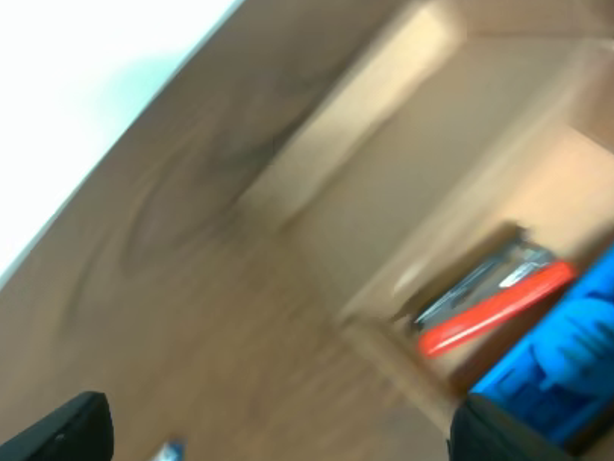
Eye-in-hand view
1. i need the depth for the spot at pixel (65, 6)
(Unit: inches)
14.2 in
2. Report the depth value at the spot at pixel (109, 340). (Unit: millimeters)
421 mm
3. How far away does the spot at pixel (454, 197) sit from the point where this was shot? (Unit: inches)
13.7 in
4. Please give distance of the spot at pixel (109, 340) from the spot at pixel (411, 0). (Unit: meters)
0.379 m
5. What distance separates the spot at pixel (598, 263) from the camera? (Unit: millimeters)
301 mm
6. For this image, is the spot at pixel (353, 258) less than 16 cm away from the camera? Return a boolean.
false
